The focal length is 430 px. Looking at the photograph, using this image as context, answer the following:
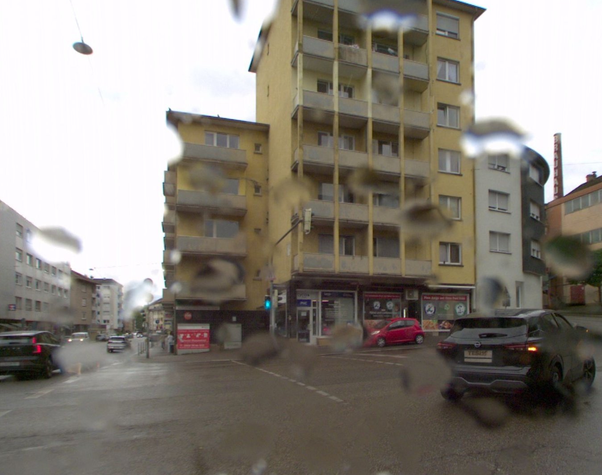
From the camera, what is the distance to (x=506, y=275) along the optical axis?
96.4 ft

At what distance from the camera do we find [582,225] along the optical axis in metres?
61.4

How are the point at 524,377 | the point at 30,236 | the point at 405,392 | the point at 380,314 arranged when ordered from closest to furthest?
the point at 524,377 < the point at 405,392 < the point at 380,314 < the point at 30,236

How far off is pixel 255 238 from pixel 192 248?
4569 mm

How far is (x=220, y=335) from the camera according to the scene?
28.4 metres

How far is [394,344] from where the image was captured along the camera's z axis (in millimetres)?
22741

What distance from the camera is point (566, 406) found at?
6.41 metres

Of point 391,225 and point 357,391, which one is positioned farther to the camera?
point 391,225

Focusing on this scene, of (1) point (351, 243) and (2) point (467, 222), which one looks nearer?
(1) point (351, 243)

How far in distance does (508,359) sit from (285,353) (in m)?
15.5

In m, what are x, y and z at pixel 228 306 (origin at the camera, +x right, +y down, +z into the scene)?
(-4.86, 4.57, 28.95)

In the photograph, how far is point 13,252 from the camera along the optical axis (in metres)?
50.1

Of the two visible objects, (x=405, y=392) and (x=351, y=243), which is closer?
(x=405, y=392)

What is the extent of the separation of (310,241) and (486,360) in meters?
18.8

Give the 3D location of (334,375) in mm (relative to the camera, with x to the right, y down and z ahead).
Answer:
(886, 3573, 11011)

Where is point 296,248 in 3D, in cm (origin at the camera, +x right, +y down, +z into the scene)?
(-21, 69, 2450)

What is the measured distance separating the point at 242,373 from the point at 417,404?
6.93 metres

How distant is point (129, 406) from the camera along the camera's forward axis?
7.46m

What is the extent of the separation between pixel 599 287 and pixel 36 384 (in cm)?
6562

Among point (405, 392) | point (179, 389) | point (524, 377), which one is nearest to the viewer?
point (524, 377)

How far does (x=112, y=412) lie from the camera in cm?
703

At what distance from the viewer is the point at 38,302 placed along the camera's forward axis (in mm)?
58653

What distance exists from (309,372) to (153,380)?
14.3 feet
